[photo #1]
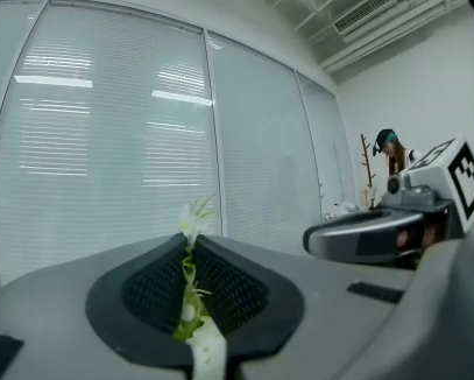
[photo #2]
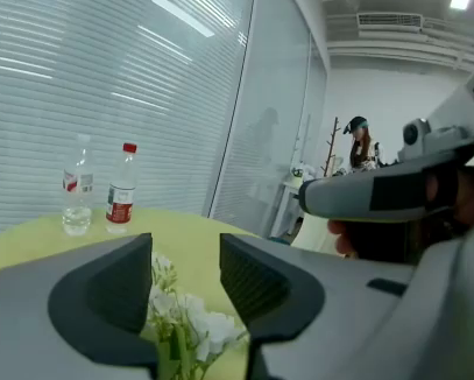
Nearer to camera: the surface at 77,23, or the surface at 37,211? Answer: the surface at 77,23
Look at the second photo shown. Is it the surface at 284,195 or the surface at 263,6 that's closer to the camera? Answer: the surface at 263,6
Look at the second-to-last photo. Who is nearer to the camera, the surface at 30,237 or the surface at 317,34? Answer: the surface at 30,237
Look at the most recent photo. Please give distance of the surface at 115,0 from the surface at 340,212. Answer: 0.681 m
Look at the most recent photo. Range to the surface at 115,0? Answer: 0.232 m
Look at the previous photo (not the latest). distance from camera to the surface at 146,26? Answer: 0.665 m
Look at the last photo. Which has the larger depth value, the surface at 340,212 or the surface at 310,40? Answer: the surface at 310,40
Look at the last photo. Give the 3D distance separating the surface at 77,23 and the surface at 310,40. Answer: 2.100 m
